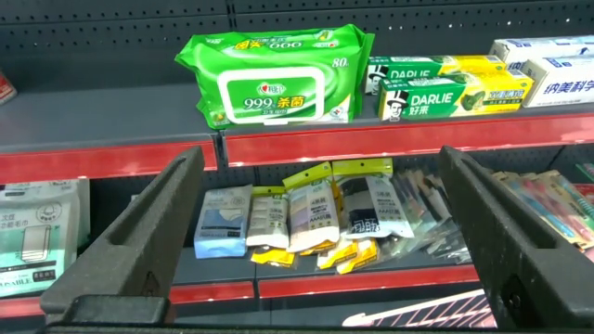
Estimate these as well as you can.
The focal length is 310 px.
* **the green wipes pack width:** 10.6 centimetres
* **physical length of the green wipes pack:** 18.4 centimetres
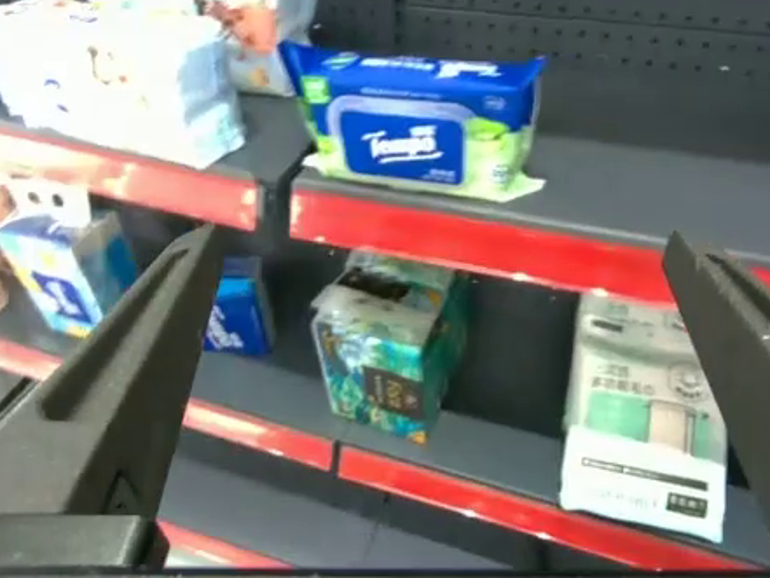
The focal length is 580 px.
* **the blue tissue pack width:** 9.5 centimetres
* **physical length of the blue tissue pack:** 16.8 centimetres
